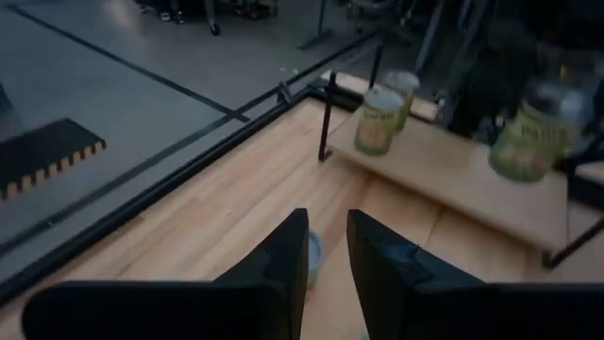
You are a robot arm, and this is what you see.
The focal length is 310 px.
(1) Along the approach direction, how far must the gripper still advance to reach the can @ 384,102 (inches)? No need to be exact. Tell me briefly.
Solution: 16 inches.
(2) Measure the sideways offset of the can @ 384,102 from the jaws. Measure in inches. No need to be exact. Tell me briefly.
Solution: Just about 5 inches right.
